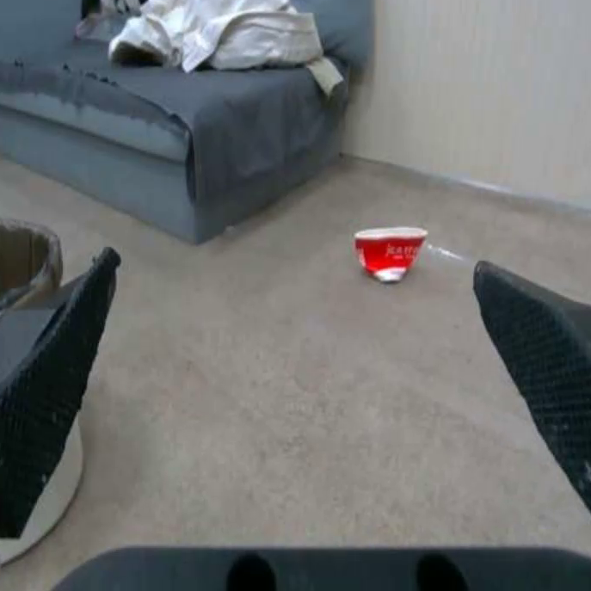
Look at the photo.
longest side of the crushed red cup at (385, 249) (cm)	13.0
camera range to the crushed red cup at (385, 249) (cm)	91.7
